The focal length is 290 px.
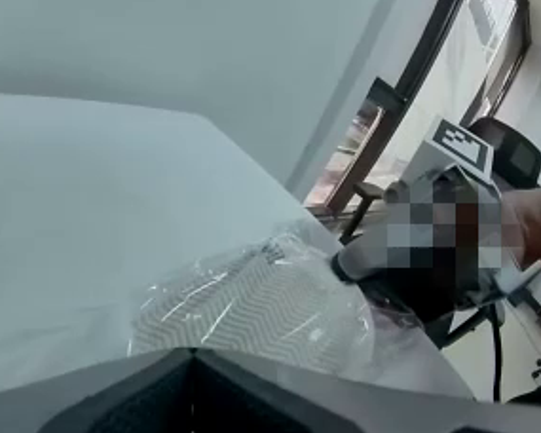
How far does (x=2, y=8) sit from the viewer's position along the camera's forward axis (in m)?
0.246

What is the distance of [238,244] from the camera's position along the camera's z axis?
0.865 feet

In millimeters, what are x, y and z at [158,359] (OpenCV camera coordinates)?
(-37, 52, 90)

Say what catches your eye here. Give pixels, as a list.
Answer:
- footwear (266, 302)

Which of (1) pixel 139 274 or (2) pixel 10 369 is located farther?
(1) pixel 139 274

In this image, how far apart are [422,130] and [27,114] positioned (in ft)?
8.508

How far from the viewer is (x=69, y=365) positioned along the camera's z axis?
110 millimetres

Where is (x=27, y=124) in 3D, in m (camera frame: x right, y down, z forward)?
(-0.279, -0.113, 0.250)

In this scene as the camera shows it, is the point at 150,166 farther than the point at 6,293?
Yes

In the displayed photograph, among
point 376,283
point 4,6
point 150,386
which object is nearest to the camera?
point 150,386

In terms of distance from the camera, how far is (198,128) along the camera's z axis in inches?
18.63

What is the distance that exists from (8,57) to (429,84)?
2300 millimetres

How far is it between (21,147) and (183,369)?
0.282 meters

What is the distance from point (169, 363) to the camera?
89 millimetres

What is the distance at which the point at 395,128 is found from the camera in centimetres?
181.7

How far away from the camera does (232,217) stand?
0.295 meters

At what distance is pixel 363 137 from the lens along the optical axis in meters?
1.921

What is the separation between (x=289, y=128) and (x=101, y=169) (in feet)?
2.139
